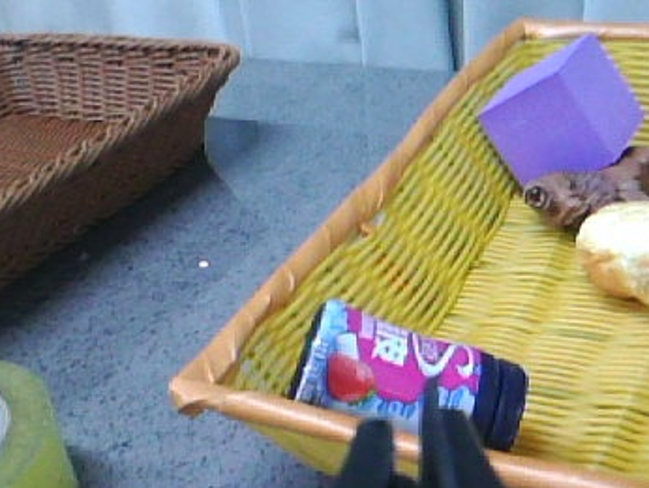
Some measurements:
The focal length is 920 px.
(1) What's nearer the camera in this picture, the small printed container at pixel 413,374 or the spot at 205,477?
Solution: small printed container at pixel 413,374
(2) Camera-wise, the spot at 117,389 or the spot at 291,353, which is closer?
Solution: spot at 291,353
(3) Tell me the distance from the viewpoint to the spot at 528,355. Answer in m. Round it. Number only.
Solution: 0.41
